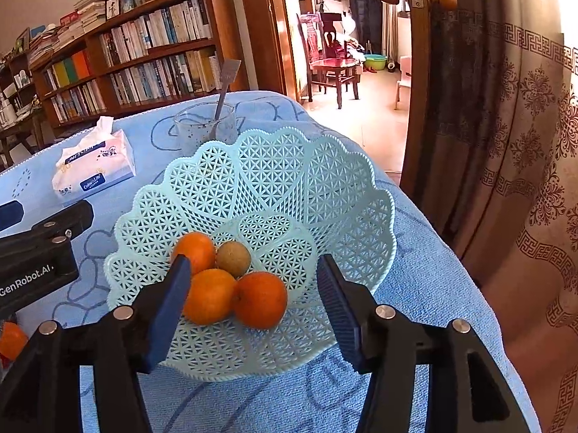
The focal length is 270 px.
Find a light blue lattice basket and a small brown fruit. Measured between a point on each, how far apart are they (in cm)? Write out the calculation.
Light blue lattice basket: at (343, 186), depth ≈ 20.9 cm
Small brown fruit: at (233, 257), depth ≈ 19.3 cm
Difference in the image plane ≈ 10.1 cm
Depth difference = 20.9 − 19.3 = 1.6 cm
Total distance = √(difference in the image plane² + depth difference²) = √(10.1² + 1.6²) = 10.2 cm
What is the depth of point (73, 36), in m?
1.156
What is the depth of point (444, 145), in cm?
77.1
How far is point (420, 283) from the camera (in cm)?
15.0
